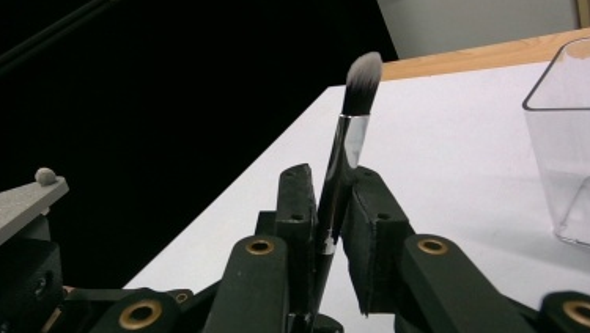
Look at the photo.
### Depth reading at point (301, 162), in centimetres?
45.8

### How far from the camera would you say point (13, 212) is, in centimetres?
10.7

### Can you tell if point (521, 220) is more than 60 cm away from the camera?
No

